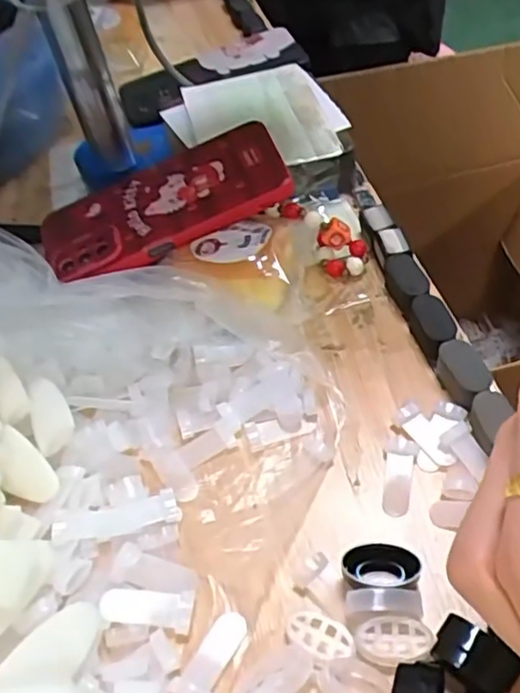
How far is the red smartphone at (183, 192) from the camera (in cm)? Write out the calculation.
Opposite edges: (49, 263), (280, 155)
True size parallel to the image plane ≈ 16.4 cm
Apparent size = √((280 - 49)² + (263 - 155)²) = 255 px
Focal length ≈ 630 px
Distance = focal length · true size / apparent size = 630 · 16.4 / 255 = 40.5 cm
